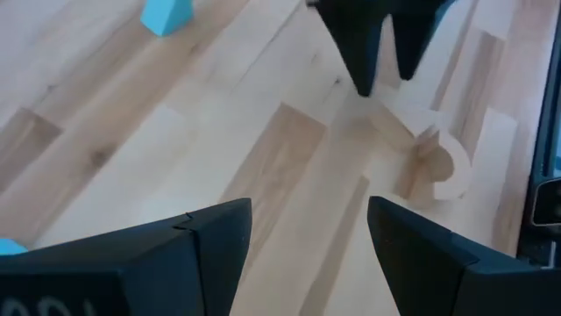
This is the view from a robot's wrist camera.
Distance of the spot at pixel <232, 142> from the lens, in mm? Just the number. 233
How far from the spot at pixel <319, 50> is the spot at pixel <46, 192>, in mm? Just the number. 257
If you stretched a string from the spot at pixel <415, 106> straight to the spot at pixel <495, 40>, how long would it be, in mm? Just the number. 156
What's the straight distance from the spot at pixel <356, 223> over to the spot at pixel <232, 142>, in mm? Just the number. 118
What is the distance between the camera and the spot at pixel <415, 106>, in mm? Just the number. 272
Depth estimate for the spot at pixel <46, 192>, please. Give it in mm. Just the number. 199
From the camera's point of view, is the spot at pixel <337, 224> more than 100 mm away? yes
